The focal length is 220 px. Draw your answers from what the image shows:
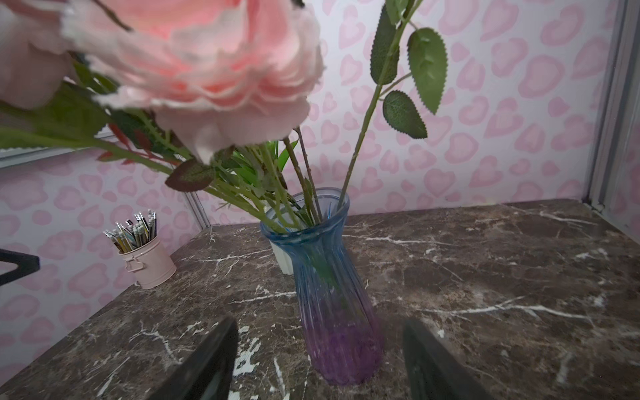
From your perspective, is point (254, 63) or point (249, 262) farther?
point (249, 262)

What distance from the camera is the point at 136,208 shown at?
761 millimetres

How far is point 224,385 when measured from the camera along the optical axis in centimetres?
8.3

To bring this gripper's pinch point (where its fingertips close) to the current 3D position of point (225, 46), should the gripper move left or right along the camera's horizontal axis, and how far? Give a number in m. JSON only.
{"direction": "left", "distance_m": 0.024}

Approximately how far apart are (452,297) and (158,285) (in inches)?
27.94

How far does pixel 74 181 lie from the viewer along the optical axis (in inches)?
24.75

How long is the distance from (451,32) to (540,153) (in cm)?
31.8

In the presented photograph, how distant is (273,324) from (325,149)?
451 millimetres

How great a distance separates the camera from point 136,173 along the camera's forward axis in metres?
0.769

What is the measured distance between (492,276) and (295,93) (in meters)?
0.444

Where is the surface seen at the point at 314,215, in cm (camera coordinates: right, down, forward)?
(-0.3, 1.4, 23.3)

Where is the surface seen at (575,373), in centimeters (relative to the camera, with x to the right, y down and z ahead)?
(27.7, 17.2, 23.9)

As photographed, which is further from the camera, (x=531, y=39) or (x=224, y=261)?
(x=224, y=261)

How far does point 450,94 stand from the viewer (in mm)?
513

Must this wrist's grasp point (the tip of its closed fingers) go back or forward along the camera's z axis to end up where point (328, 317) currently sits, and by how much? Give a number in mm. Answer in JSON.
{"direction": "forward", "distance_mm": 150}

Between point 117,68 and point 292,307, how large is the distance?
0.428 m

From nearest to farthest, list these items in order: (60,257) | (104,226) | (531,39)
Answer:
(531,39) < (60,257) < (104,226)

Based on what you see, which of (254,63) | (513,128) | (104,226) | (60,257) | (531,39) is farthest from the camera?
(104,226)

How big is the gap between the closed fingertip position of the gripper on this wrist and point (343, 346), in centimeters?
19.2

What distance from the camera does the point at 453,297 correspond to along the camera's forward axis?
35.4 cm

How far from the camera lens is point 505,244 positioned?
1.371 feet

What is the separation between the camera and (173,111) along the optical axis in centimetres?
6.4

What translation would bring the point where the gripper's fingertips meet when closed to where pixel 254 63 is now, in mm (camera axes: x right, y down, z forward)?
(-18, -86, -34)

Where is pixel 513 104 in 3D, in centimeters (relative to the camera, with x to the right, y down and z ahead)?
(42.3, -19.5, 48.1)

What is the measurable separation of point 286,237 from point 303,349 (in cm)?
22.9

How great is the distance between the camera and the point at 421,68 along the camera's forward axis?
0.150 meters
